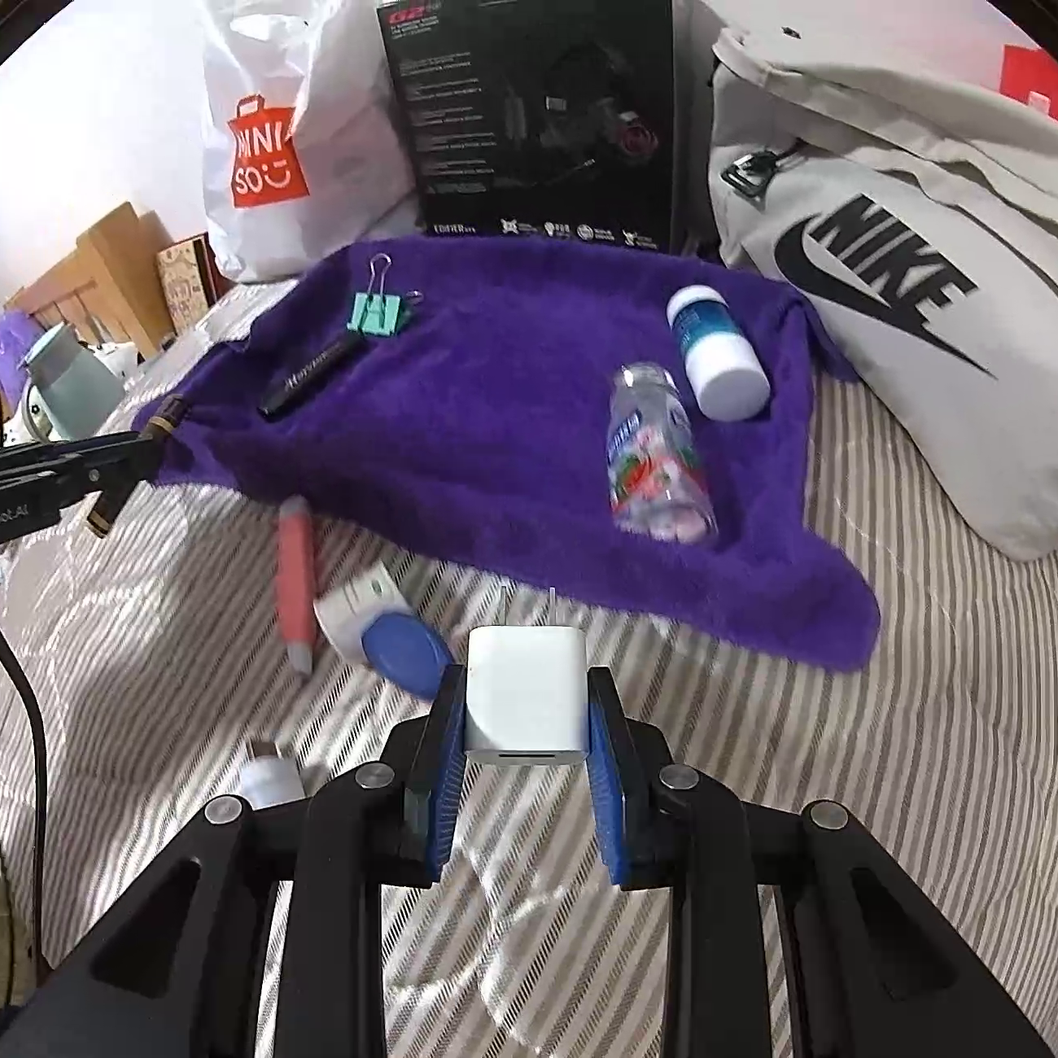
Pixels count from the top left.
(1) If a caption for this image read 'the small white bottle located at (731, 387) is on the right, the white charger block located at (527, 677) is on the left', would the caption contain an error?
Solution: no
(2) To shift a zoomed-in viewing window from the small white bottle located at (731, 387) over to the white charger block located at (527, 677), would the window move left or right?
Solution: left
(3) In a camera coordinate system whose z axis points into the scene, would the small white bottle located at (731, 387) sit at a higher z than the white charger block located at (527, 677)?
Solution: yes
(4) To touch the small white bottle located at (731, 387), would the camera have to travel farther than the white charger block located at (527, 677) is from it?
Solution: yes
